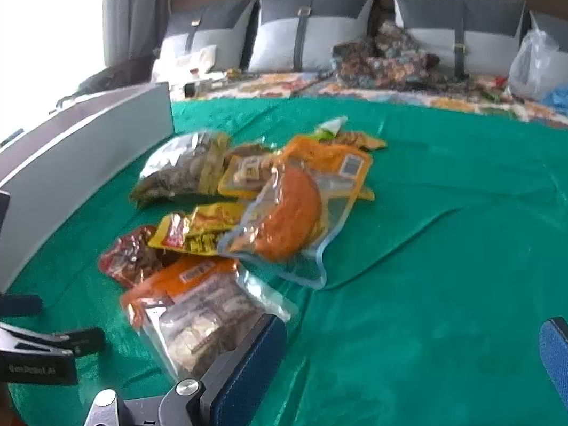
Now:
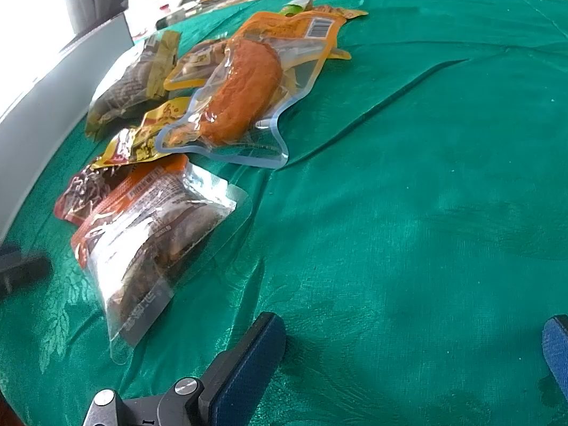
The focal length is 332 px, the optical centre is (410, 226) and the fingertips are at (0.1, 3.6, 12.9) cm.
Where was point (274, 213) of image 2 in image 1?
[316, 325]
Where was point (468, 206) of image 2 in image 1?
[456, 335]
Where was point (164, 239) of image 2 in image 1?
[231, 330]
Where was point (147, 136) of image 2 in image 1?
[201, 232]
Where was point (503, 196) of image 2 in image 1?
[481, 330]
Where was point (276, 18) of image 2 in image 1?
[314, 146]
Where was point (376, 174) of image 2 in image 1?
[391, 305]
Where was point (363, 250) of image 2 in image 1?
[382, 360]
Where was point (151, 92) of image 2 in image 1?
[203, 188]
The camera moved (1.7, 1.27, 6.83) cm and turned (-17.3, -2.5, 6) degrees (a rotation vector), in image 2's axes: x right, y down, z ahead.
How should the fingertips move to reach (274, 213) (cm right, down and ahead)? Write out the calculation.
Same point in image 1: (316, 325)
Lens distortion: small
Corrected for the turn = (316, 325) rotated by (17.3, 2.5, -6) degrees = (341, 230)
Shift in x = 341 - 274 = 67 px
Pixels from centre = 341 - 410 = -69 px
Depth = (focal length × move right - pixels from centre × move ahead) / shift = (332 × 1.7 - (-69) × 6.83) / 67 = (564.4 - (-471.27)) / 67 = 1035.67 / 67 = 15.5 cm
Right of the camera ≈ -6.8 cm
Down from the camera ≈ -0.7 cm
Offset = (right, down, depth) - fingertips = (-6.8, -0.7, 15.5) - (0.1, 3.6, 12.9) = (-6.9, -4.3, 2.6) cm
Between the fingers? no
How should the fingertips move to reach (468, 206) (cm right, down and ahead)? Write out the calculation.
Same point in image 1: (456, 335)
Lens distortion: too large to triangulate
Estimated depth ≈ 15.1 cm
Right of the camera = (x - centre x) × depth / focal length = (468 - 410) × 15.1 / 332 = 2.6 cm
Down from the camera = (y - centre y) × depth / focal length = (206 - 226) × 15.1 / 332 = -0.9 cm
Offset = (right, down, depth) - fingertips = (2.6, -0.9, 15.1) - (0.1, 3.6, 12.9) = (2.5, -4.5, 2.2) cm
Between the fingers? no
